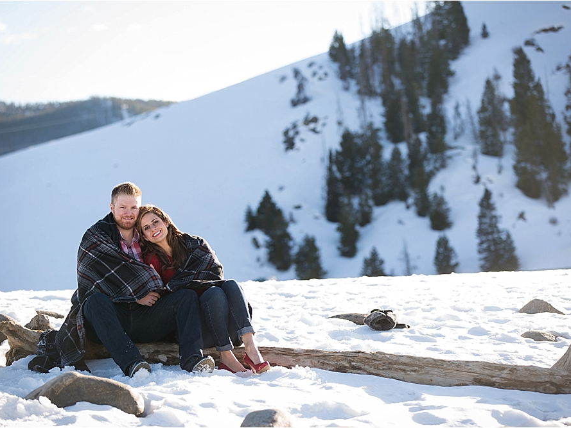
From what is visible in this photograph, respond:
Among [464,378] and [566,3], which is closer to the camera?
[464,378]

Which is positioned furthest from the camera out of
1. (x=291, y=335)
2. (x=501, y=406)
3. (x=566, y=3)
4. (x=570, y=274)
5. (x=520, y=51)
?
(x=566, y=3)

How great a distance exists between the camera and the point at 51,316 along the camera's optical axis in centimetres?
535

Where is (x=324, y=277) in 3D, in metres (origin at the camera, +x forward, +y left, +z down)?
(23.43, -1.82, 2.95)

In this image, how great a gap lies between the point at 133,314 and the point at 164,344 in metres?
0.33

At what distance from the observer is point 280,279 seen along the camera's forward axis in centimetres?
2345

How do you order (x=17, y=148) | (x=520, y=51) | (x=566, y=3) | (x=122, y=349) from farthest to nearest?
(x=17, y=148), (x=566, y=3), (x=520, y=51), (x=122, y=349)

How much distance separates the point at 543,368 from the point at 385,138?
3208 cm

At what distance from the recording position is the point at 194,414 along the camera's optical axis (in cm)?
258

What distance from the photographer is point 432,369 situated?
3.10 m

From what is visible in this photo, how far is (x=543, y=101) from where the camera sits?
30052 mm

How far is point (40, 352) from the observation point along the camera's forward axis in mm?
3528

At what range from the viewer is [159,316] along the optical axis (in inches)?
140

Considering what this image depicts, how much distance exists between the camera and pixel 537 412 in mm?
2588

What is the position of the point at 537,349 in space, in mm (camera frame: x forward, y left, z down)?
(3700, -1849, 995)

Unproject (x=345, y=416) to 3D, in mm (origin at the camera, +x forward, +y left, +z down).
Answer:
(2612, -309, 1046)

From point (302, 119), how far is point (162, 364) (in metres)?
34.4

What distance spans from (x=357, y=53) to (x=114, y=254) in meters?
47.7

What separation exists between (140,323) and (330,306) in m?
2.79

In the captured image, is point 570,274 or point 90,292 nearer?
point 90,292

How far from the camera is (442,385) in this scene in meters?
3.05

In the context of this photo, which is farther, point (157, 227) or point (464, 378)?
point (157, 227)

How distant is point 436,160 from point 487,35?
2138 cm
